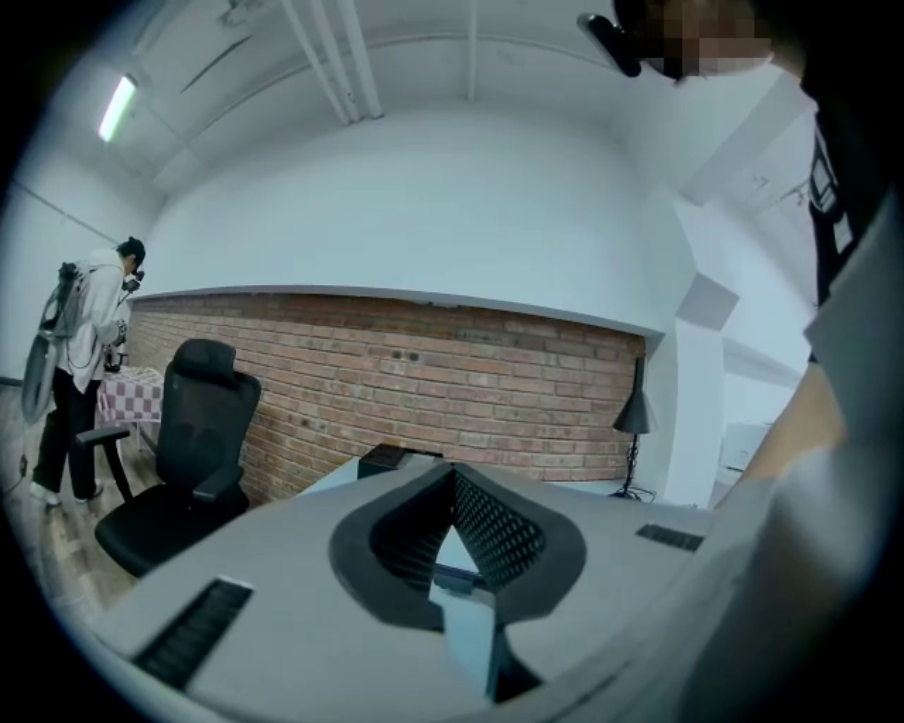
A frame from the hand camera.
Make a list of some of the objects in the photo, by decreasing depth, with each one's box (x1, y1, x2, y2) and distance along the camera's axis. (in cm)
1. black box: [357, 445, 442, 480]; 62.7 cm
2. black desk lamp: [612, 357, 657, 500]; 49.5 cm

